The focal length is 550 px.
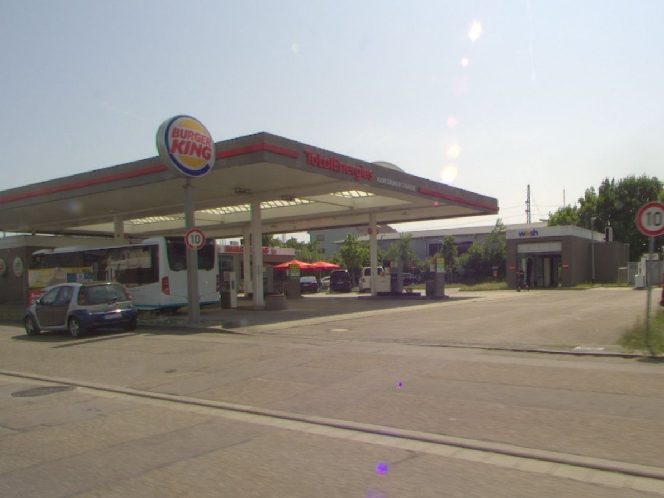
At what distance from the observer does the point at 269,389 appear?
790 centimetres

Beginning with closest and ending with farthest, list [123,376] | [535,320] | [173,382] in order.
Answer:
[173,382] → [123,376] → [535,320]

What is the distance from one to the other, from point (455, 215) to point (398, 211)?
5.10 metres

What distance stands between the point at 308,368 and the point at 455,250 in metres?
56.4

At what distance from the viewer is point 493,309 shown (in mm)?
19864

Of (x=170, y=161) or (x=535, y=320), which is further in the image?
(x=170, y=161)

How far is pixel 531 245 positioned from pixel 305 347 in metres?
33.7

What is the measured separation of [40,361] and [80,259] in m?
16.1

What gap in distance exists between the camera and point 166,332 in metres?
15.5

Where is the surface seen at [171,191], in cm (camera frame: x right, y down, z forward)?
(-690, -236, 2562)

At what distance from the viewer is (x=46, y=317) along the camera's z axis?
17.1 meters

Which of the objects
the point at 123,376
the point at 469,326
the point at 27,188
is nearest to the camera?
the point at 123,376

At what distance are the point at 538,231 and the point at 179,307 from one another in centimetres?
2703

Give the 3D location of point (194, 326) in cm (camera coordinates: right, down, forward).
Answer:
(-374, 208, 1588)

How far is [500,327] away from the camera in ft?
44.1

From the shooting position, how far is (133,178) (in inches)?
901

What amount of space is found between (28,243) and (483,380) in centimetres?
3982

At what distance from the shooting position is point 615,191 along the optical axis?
6041 cm

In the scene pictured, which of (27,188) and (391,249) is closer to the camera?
(27,188)

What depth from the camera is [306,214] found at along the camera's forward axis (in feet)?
110

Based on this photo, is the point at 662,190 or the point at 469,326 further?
the point at 662,190

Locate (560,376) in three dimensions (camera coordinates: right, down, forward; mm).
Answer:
(3268, 1752, 7405)

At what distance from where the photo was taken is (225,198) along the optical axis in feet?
87.4
